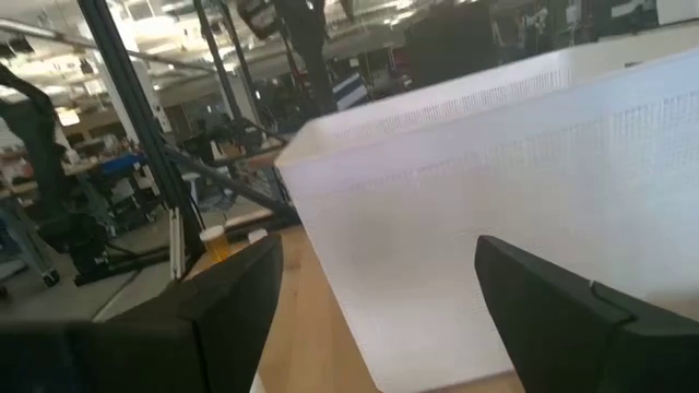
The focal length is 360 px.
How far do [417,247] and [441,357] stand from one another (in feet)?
0.334

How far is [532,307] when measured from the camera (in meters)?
0.078

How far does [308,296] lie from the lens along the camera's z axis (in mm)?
481

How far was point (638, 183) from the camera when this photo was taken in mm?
221

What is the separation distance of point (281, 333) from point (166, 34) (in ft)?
15.228

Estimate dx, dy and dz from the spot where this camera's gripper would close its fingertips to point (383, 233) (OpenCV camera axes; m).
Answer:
(0.012, 0.004, 0.123)

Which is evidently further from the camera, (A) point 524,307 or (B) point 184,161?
(B) point 184,161

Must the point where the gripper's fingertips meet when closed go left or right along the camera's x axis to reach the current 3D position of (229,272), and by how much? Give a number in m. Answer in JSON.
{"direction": "left", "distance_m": 0.037}

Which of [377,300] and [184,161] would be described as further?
[184,161]

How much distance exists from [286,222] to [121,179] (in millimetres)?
3852

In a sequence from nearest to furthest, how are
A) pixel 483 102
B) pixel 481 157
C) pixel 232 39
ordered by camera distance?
pixel 481 157
pixel 483 102
pixel 232 39

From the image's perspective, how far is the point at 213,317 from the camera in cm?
6.4

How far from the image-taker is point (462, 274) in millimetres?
246

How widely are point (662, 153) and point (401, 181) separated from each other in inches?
6.33

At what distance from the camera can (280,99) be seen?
352.9 cm

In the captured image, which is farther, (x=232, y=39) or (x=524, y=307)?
(x=232, y=39)

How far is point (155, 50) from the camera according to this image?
4.083 meters

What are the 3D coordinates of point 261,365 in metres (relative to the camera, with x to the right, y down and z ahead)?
(-0.093, 0.179, 0.376)

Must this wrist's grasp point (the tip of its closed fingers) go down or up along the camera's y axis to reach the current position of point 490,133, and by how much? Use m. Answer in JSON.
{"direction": "up", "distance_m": 0.056}

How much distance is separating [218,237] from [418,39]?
2893 millimetres

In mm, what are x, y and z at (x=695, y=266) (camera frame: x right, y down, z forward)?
(249, 50, 252)

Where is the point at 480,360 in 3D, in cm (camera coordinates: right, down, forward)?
(10.3, 12.8, 27.7)

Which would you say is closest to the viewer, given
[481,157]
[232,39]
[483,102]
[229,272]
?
[229,272]

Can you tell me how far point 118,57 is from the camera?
653mm

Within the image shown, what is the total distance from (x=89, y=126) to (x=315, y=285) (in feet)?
16.014

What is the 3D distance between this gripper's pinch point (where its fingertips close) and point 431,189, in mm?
121

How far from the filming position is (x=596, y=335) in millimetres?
61
